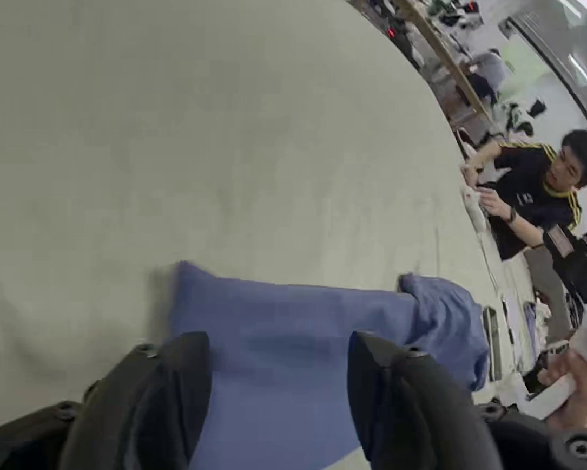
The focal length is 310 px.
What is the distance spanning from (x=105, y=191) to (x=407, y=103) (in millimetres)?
775

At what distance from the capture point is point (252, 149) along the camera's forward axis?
256mm

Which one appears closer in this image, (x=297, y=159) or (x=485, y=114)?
(x=297, y=159)

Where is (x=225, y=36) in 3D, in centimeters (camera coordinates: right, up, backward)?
(-7.3, 21.7, -28.6)

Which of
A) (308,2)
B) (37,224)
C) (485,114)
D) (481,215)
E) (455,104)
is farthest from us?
(455,104)

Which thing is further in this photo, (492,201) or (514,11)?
(514,11)

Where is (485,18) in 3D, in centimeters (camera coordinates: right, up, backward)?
(424.5, 445.0, -464.5)

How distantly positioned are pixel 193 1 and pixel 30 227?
0.304 meters

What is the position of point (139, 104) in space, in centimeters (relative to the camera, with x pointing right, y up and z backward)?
(-10.9, 9.1, -18.7)

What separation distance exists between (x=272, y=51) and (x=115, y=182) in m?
0.285

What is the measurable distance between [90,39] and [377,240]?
348 mm

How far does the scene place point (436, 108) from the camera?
108.6cm

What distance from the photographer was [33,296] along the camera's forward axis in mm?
111

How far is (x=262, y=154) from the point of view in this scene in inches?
10.35

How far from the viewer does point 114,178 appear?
0.527ft

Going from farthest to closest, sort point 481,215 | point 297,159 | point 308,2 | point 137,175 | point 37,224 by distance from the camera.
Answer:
point 481,215 > point 308,2 > point 297,159 > point 137,175 > point 37,224

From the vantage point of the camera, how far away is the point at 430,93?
45.78 inches

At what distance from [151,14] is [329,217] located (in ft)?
0.869

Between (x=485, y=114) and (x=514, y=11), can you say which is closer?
(x=485, y=114)

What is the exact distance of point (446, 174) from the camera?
730 mm

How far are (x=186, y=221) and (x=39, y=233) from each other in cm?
9.1

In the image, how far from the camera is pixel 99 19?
174mm

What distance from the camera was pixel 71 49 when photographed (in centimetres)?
15.3
